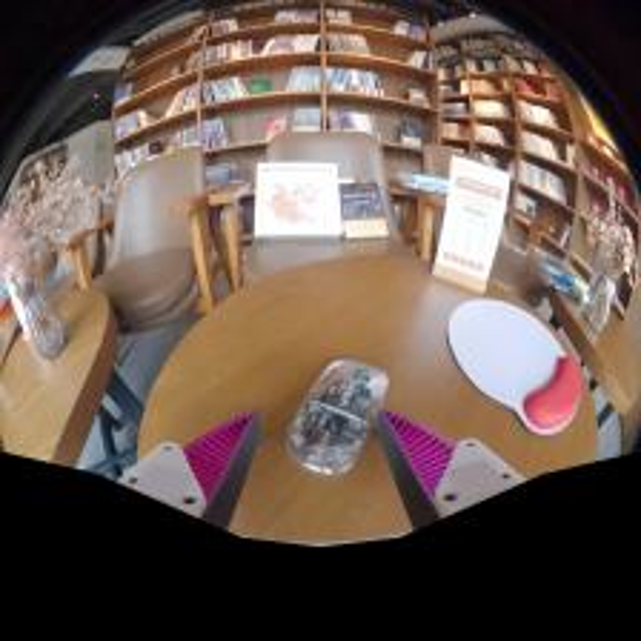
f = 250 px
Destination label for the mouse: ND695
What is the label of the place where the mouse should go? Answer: The mouse should go to the place labelled ND695.
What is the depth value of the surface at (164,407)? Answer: 20.5 centimetres
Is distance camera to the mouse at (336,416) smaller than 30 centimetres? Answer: Yes
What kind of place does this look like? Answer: It looks like a library or a reading area in a bookshop.
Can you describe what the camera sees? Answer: A clear computer mouse sits on a wooden table between two gripper fingers with pink ridged pads, and a white mouse pad with a red wrist rest lies to the right. A printed card stands near the far edge of the table. Behind it are brown chairs, one holding a white picture and a book, and tall shelves full of books.
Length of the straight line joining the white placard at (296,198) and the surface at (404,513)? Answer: 89.4 centimetres
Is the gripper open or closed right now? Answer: The gripper is open, with a wide gap between its two fingers.
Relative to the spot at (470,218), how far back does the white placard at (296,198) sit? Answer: 47.0 centimetres
